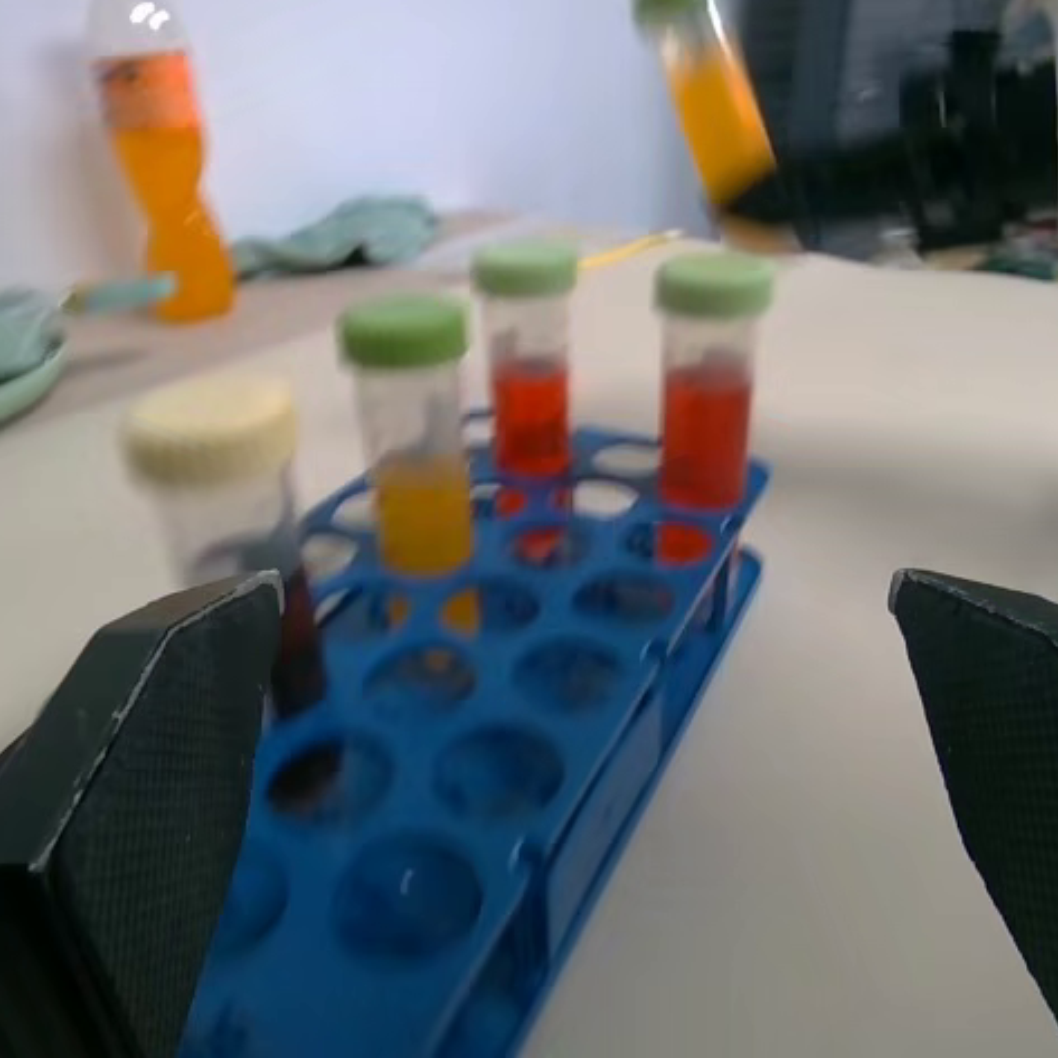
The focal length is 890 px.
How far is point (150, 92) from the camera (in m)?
0.58
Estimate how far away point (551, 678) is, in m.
0.22
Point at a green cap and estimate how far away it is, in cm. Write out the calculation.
Location: (408, 329)
Opposite edges: (338, 332), (466, 332)
Size in the image = 466 − 338 = 128 px
True size ≈ 3.2 cm
Distance from the camera = focal length × true size / size in the image = 890 × 3.2 / 128 = 22.2 cm
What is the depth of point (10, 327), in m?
0.49
